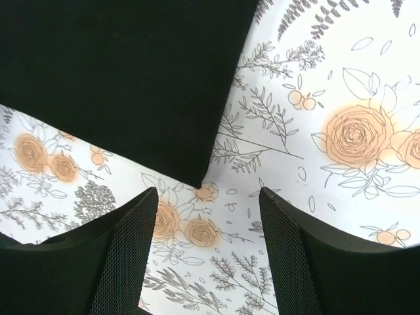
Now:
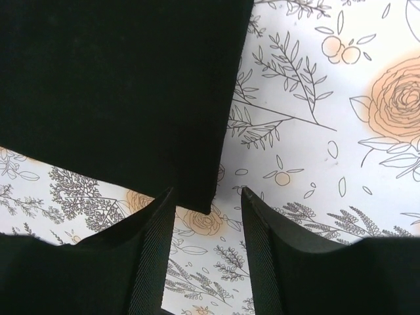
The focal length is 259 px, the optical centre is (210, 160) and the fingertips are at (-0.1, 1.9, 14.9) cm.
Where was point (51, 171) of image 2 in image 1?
[77, 190]
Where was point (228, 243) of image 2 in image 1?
[221, 254]
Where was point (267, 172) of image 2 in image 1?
[252, 191]
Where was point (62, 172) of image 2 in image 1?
[86, 191]
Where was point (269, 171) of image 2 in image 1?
[254, 191]
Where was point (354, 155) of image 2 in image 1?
[318, 178]
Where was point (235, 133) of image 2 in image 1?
[226, 160]
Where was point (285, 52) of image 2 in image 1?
[262, 101]
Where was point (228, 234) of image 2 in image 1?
[221, 246]
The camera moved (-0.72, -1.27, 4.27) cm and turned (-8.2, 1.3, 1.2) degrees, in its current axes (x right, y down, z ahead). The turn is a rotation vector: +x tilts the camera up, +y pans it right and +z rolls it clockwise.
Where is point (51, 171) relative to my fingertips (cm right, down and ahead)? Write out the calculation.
In image 1: (77, 190)
Lens distortion: small
With the camera's turn undone = (77, 190) rotated by (8.2, -1.3, -1.2) degrees = (71, 156)
Shift in x = 71 − 51 = 20 px
Pixels from centre = 71 − 210 = -139 px
Depth = (focal length × move right − pixels from centre × move ahead) / shift = (259 × (-0.72) − (-139) × 4.27) / 20 = (-186.48 − (-593.53)) / 20 = 407.05 / 20 = 20.4 cm
Right of the camera ≈ -12.7 cm
Down from the camera ≈ 0.9 cm
From the fingertips = (right, down, depth) − fingertips = (-12.7, 0.9, 20.4) − (-0.1, 1.9, 14.9) = (-12.6, -1.0, 5.5) cm
Between the fingers? no
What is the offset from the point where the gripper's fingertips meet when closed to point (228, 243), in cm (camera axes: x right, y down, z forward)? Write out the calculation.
In image 1: (221, 254)
Lens distortion: small
With the camera's turn undone = (221, 254) rotated by (8.2, -1.3, -1.2) degrees = (216, 214)
Shift in y = 214 − 243 = -29 px
Pixels from centre = 214 − 160 = 54 px
Depth = (focal length × move down − pixels from centre × move ahead) / shift = (259 × (-1.27) − 54 × 4.27) / (-29) = (-328.93 − 230.58) / (-29) = -559.51 / (-29) = 19.3 cm
Right of the camera = (x − centre x) × depth / focal length = (228 − 210) × 19.3 / 259 = 1.3 cm
Down from the camera = (y − centre y) × depth / focal length = (243 − 160) × 19.3 / 259 = 6.2 cm
From the fingertips = (right, down, depth) − fingertips = (1.3, 6.2, 19.3) − (-0.1, 1.9, 14.9) = (1.4, 4.3, 4.4) cm
Between the fingers? no
